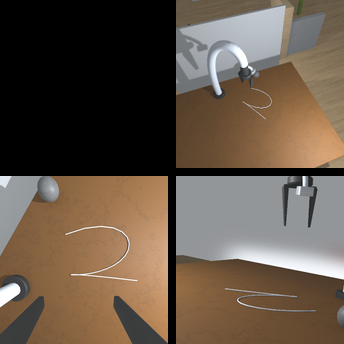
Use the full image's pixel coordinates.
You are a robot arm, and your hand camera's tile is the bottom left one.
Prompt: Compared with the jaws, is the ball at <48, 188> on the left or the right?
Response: left

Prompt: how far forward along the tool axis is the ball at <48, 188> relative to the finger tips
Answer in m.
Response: around 0.175 meters

